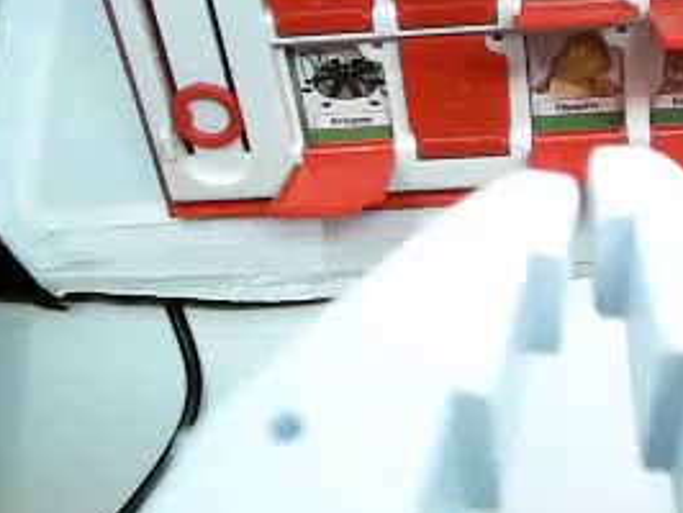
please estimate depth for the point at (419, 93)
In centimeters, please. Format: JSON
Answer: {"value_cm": 23.5}
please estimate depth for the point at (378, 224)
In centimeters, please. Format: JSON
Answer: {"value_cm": 26.5}
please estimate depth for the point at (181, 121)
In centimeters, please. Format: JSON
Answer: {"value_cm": 25.3}
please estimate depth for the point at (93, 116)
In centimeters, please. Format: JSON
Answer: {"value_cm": 29.3}
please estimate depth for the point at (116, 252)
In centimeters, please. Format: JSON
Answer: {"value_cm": 28.5}
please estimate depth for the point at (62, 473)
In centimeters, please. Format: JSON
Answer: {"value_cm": 29.0}
